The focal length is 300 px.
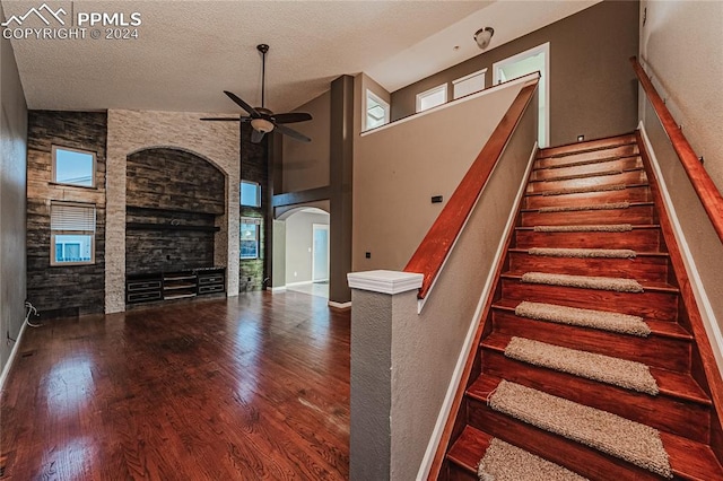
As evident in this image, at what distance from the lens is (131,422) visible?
213 cm

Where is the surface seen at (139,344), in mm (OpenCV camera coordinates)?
(-2809, 1322, 3766)

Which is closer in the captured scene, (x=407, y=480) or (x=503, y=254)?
(x=407, y=480)

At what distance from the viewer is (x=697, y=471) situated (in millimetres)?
1074

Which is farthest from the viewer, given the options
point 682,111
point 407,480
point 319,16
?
point 319,16

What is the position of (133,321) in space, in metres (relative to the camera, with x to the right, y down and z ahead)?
(-3.78, 1.34, 4.94)

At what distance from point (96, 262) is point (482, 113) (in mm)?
7084

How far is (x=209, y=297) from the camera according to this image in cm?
674

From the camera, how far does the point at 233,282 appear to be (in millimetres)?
7109

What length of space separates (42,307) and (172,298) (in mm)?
1860

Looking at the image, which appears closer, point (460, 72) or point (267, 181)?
point (460, 72)

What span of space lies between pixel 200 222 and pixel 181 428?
5.84 meters

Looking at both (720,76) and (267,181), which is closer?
(720,76)

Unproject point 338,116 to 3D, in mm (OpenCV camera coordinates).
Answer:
(-475, -2540, 6109)

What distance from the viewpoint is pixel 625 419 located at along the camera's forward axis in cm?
134

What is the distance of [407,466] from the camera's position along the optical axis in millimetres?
1280

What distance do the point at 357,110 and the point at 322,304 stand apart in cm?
408

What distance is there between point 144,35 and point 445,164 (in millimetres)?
4315

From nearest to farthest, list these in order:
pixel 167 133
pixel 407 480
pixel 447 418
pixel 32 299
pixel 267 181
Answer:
pixel 407 480, pixel 447 418, pixel 32 299, pixel 167 133, pixel 267 181

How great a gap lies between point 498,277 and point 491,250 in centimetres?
20

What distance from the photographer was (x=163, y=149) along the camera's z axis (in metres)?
6.40

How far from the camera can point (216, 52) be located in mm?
4332

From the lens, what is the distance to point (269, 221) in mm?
7977
